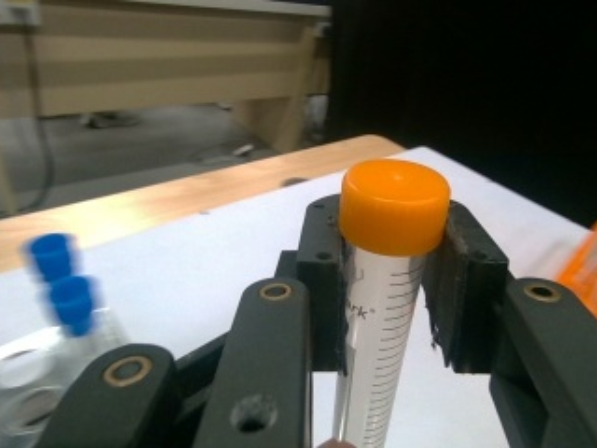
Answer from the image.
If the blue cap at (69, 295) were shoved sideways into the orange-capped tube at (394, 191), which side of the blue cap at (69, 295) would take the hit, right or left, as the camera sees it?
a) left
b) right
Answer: b
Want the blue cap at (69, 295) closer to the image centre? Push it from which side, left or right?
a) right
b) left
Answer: b
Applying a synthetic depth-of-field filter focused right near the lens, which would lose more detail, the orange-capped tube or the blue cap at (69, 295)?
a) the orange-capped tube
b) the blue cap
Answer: b
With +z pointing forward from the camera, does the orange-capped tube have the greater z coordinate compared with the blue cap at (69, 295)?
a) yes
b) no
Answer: b
